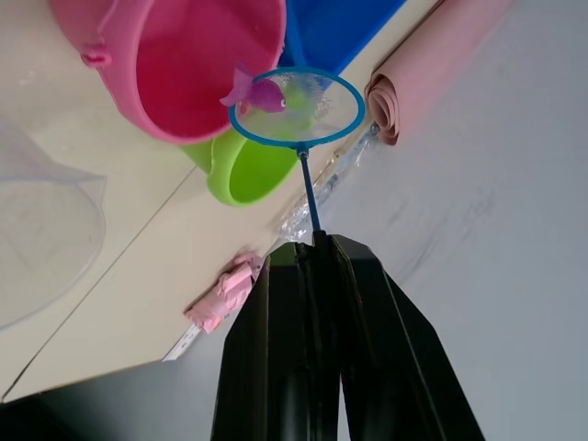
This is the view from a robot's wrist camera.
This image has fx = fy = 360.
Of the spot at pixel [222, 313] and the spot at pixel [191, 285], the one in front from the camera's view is the spot at pixel [191, 285].
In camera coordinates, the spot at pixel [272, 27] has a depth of 19.2 cm.
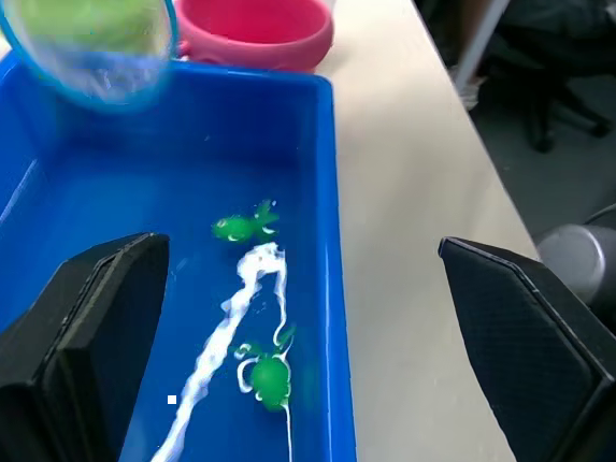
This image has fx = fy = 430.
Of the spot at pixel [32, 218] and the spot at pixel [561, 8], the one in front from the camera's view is the spot at pixel [32, 218].
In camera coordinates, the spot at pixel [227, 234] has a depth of 23.0 cm.
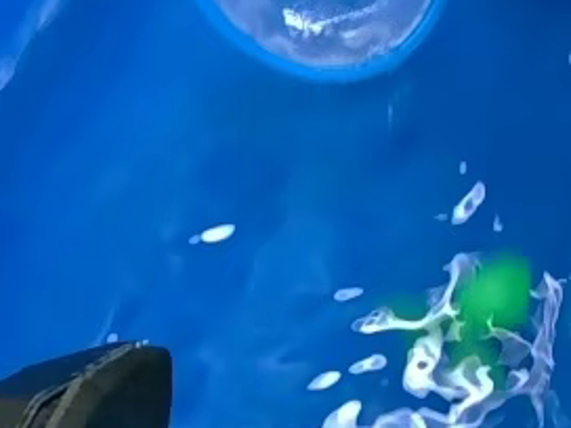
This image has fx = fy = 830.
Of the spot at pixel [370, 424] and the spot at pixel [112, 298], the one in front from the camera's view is the spot at pixel [370, 424].
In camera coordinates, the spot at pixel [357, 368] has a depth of 18.2 cm.
